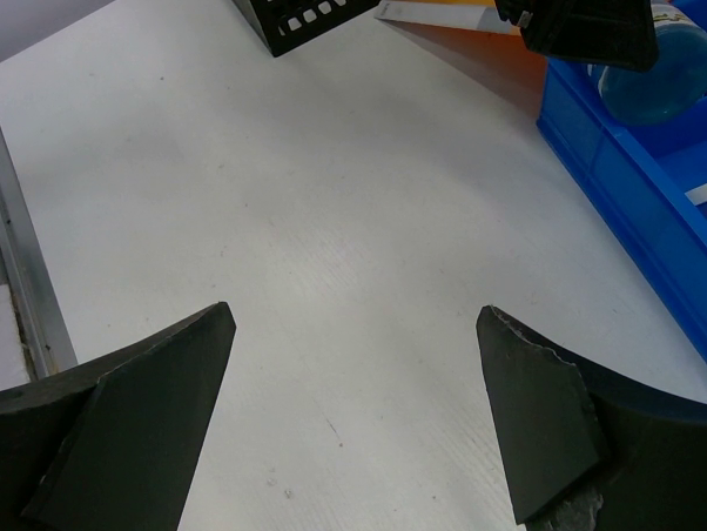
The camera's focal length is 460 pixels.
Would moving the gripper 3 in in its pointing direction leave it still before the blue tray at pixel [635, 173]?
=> yep
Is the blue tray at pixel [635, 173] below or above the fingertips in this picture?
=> above
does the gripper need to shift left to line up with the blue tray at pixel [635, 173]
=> nope
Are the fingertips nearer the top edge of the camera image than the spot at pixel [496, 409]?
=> yep
